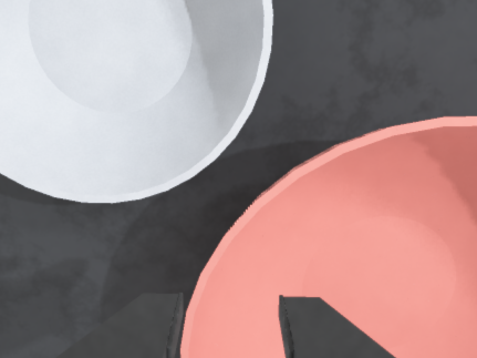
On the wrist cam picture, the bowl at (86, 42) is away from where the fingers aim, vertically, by 0.061 m up.
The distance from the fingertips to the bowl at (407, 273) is 0.146 m.
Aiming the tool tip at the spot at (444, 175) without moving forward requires 0.093 m right and 0.005 m up.
